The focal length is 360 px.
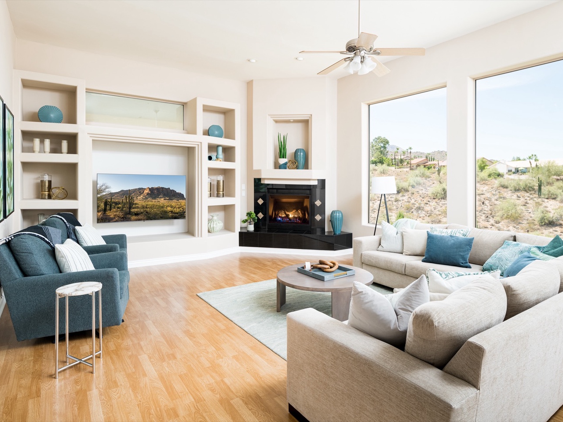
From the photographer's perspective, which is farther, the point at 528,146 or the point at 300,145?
the point at 300,145

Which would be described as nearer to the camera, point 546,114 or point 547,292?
point 547,292

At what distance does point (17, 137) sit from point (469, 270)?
213 inches

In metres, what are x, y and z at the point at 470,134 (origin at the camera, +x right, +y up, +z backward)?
(2.47, 0.99, -4.62)

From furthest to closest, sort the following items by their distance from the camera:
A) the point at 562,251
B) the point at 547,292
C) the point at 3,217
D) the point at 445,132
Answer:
the point at 445,132 > the point at 3,217 > the point at 562,251 > the point at 547,292

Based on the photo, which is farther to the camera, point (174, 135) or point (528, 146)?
point (174, 135)

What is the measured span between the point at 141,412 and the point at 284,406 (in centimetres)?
78

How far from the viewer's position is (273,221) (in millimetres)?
6807

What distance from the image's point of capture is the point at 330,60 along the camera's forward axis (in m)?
5.63

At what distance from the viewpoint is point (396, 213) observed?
5.84m

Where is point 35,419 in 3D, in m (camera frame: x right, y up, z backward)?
(-1.29, -1.09, -1.92)

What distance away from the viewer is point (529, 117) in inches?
161

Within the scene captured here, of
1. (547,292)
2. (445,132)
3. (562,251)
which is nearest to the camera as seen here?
(547,292)

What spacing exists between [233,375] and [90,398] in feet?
2.72

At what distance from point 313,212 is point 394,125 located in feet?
6.75

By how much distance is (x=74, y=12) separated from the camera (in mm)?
4115

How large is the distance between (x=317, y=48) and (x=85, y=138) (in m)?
3.44

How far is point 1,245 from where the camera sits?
2688 mm

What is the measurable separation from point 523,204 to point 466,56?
6.60 feet

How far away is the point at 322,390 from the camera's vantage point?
1.67 meters

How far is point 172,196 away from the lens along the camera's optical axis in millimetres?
5973

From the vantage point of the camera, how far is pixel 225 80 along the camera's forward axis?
660 cm

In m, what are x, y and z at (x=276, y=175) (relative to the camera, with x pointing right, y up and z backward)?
(-0.08, 0.65, -6.51)
